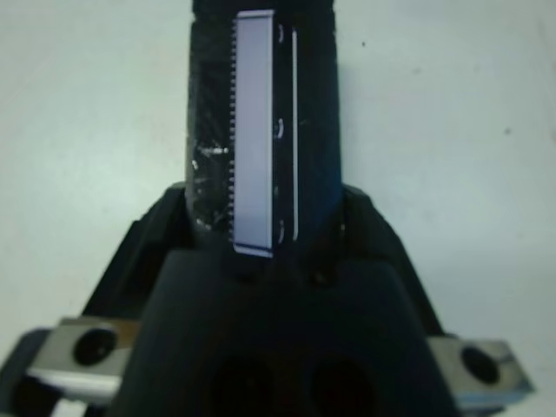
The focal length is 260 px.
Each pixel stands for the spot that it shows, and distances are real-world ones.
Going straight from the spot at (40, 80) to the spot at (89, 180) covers 5.3 cm.
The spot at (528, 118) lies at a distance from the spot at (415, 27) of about 7.5 cm.
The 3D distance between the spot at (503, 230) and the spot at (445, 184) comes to 3.5 cm.
